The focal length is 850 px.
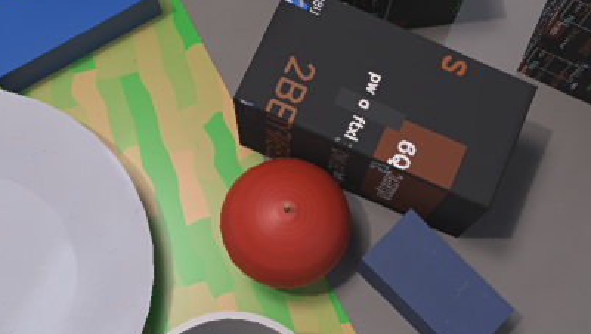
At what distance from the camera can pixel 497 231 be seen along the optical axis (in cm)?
44.0

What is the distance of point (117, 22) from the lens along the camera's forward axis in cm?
45.0

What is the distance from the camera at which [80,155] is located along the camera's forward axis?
1.408 ft

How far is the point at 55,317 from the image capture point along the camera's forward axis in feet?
1.384

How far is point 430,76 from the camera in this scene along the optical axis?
38.5cm

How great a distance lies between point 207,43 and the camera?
463 millimetres

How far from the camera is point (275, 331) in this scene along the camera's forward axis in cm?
34.2

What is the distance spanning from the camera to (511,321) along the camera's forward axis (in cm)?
42.8

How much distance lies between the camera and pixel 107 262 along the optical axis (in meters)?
0.422
